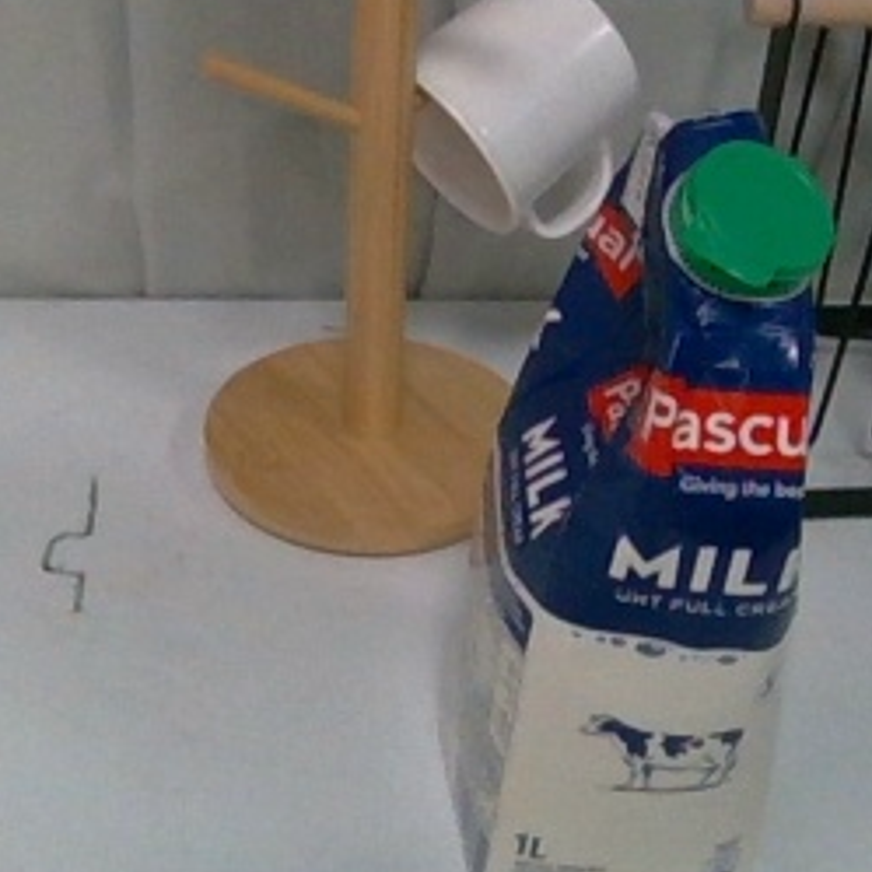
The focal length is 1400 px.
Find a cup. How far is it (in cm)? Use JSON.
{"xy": [530, 75], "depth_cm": 46.3}
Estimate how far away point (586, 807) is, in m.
0.35
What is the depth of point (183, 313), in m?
0.62
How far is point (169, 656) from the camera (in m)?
0.45
